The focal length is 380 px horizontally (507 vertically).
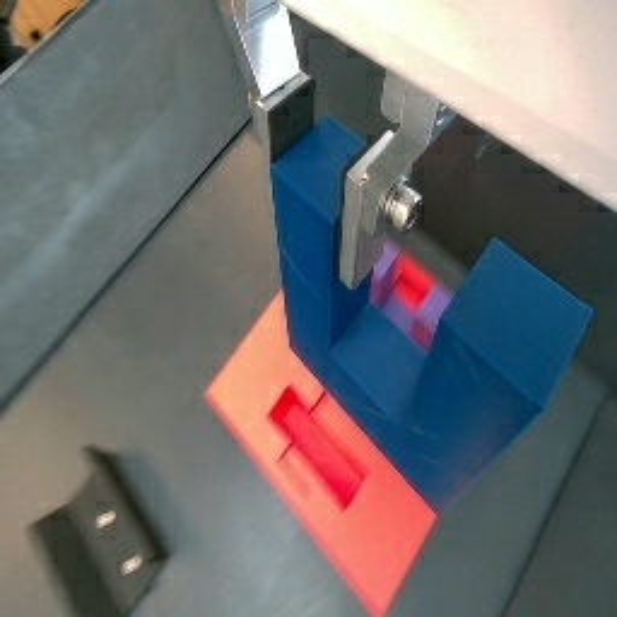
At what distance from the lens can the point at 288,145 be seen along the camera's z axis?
5.30 inches

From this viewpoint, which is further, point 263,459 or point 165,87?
point 165,87

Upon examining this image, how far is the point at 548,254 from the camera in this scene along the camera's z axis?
373 mm

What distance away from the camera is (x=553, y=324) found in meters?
0.102

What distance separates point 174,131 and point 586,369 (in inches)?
22.24

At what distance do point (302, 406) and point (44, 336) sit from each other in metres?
0.353

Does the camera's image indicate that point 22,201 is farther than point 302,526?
Yes

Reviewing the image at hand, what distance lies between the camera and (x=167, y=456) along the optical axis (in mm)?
437

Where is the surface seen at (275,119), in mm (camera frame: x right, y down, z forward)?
(-9, -48, 126)

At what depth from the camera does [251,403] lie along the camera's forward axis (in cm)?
39.0

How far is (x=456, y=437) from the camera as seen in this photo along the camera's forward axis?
5.28 inches

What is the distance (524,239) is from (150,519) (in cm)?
46.0

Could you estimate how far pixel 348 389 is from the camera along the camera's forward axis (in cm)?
17.9

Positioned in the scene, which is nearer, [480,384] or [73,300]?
[480,384]

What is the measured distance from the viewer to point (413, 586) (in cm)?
36.9

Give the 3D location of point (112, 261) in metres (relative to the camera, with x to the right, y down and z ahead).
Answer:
(-0.261, -0.048, 0.515)

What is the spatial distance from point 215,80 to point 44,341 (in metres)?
0.360

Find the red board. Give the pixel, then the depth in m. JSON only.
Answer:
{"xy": [271, 382], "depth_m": 0.396}
